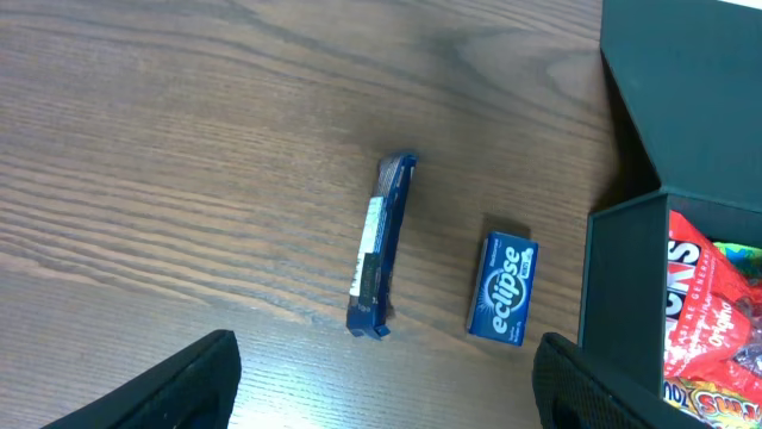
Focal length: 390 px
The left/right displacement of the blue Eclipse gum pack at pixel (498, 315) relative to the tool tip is 0.082 m right.
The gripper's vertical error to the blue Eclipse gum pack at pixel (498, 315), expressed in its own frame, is 0.112 m down.
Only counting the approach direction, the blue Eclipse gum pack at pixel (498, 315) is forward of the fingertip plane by 0.145 m.
